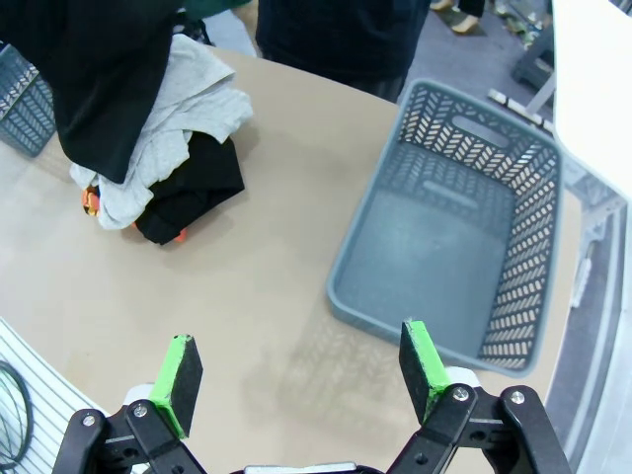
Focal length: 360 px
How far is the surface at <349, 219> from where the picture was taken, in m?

Roughly 0.470 metres

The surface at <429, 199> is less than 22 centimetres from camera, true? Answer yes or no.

No

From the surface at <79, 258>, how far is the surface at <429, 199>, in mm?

Roughly 505 millimetres

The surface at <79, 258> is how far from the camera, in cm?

Roughly 44.1 centimetres

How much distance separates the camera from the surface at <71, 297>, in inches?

Roughly 16.6 inches

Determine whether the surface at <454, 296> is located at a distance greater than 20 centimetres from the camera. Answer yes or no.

Yes

